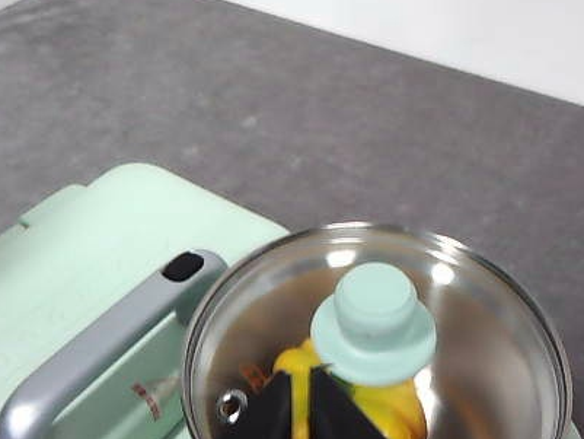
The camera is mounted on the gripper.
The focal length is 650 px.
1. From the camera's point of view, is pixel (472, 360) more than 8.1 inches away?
Yes.
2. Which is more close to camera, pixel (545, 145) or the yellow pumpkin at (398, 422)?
The yellow pumpkin at (398, 422) is the nearer one.
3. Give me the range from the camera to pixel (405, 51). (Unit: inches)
About 30.1 inches.
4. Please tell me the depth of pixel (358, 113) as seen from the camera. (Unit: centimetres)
The camera is 67.3 centimetres from pixel (358, 113).
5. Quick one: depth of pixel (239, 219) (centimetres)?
I'd say 42.3 centimetres.
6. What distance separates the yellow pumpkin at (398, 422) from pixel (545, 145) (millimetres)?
About 406 millimetres apart.
